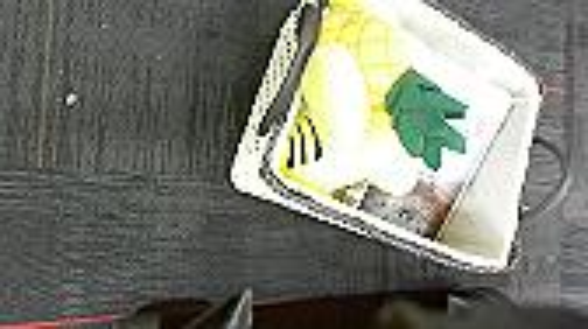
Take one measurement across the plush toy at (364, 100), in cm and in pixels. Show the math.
Physical span ≈ 12.6 cm
Opposite edges: (301, 84), (443, 121)
Span in pixels = sqrt((443 - 301)^2 + (121 - 84)^2) = 147 px
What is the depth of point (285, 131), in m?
0.325
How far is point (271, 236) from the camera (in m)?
0.503
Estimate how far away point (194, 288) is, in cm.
46.0
